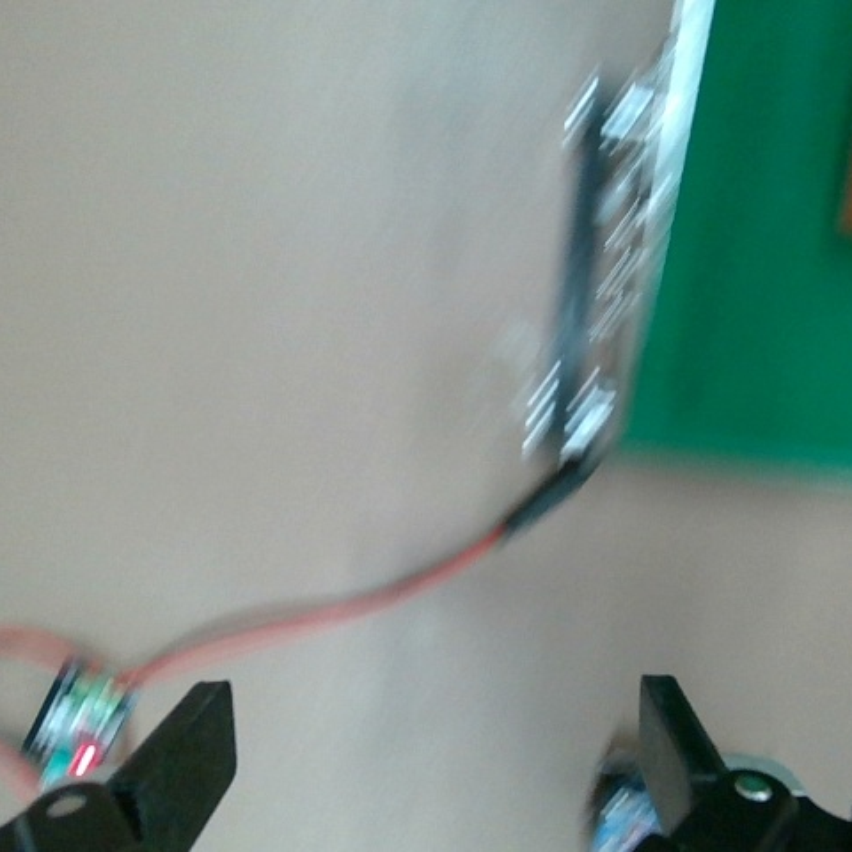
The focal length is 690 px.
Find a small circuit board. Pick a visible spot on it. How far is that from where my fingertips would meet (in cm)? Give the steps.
Where the fingertips would meet: pixel (441, 693), depth ≈ 16.4 cm
Small circuit board: pixel (86, 709), depth ≈ 30.8 cm
Ahead = object depth − fingertip depth = 30.8 − 16.4 = 14.4 cm
Right of the fingertips ≈ -17.0 cm
Down from the fingertips ≈ 6.2 cm
Straight-line distance = √(ahead² + right² + down²) = √(14.4² + (-17.0)² + 6.2²) = 23.1 cm
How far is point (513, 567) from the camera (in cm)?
30.4
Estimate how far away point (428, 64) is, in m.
0.262
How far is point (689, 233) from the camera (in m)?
0.209
